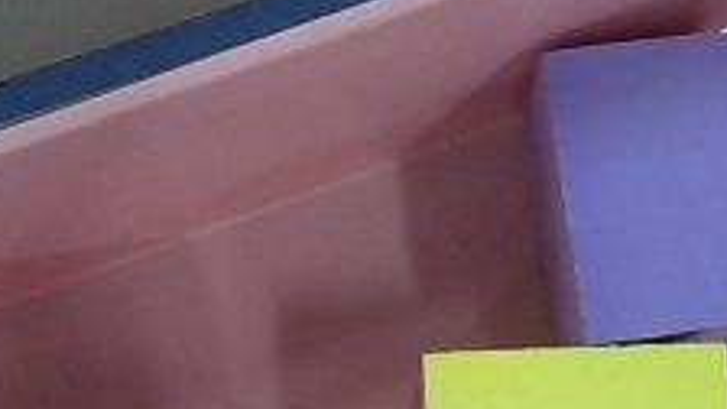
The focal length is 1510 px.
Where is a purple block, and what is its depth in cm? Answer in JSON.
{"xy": [696, 154], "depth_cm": 30.8}
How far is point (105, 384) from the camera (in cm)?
35.1
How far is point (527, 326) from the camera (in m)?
0.361
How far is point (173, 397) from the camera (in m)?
0.352
